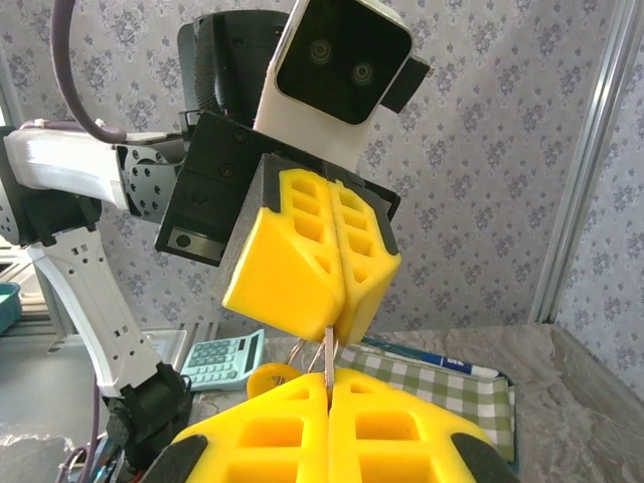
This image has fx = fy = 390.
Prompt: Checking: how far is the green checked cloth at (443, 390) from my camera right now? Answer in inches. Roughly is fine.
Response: Depth: 26 in.

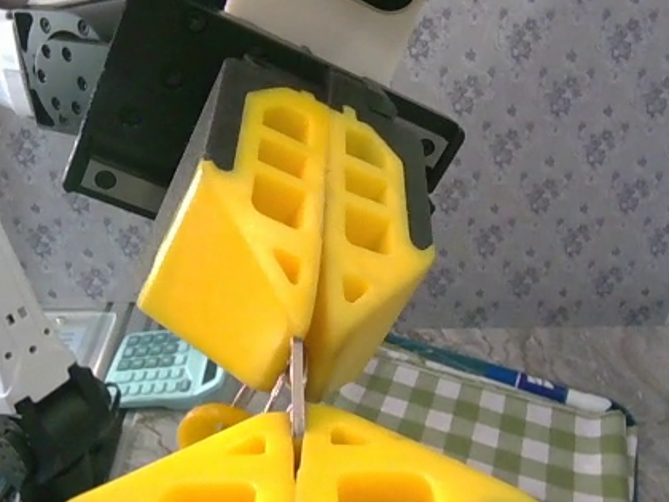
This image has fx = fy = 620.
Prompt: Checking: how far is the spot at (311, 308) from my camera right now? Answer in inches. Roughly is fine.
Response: Depth: 4 in.

